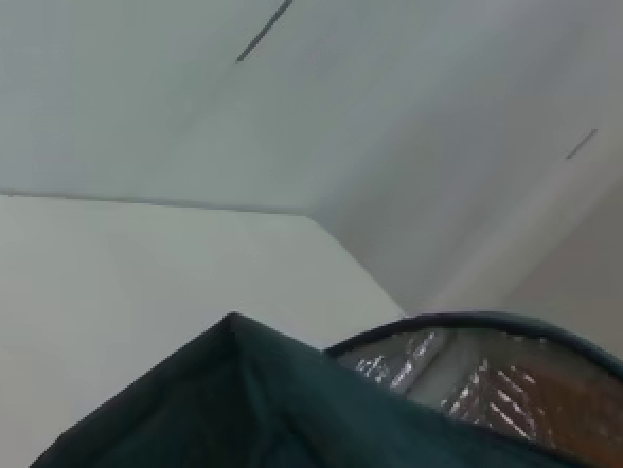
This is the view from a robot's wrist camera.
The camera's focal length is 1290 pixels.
* **the spot at pixel <619, 342> distance from viewpoint:** 166.8 cm
* **the spot at pixel <509, 193> distance from viewpoint:** 128.7 cm
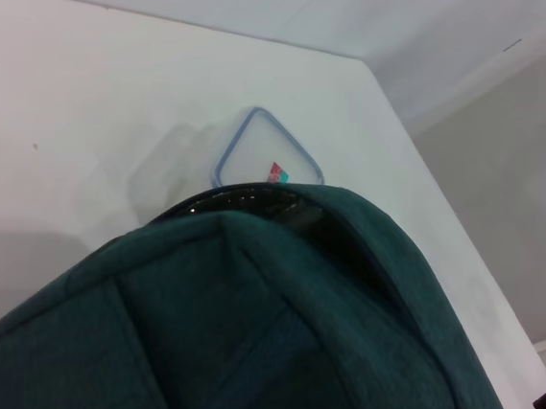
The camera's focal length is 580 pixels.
* **the spot at pixel <438, 214> distance from viewpoint:** 79.7 cm
* **the spot at pixel <385, 137> distance from viewpoint:** 79.3 cm
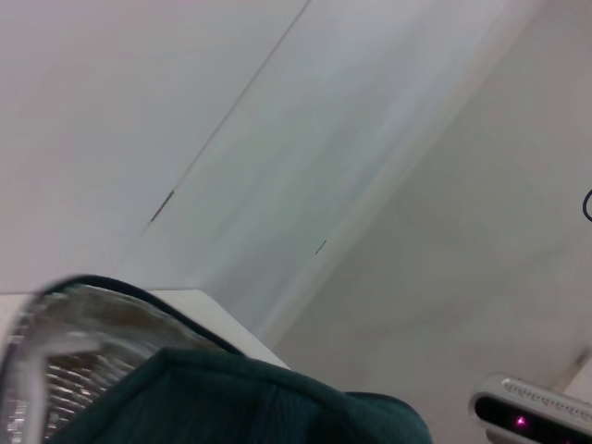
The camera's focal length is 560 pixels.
* **the spot at pixel <381, 28> distance from viewpoint:** 79.1 cm
* **the spot at pixel <118, 49> distance from viewpoint:** 42.7 cm
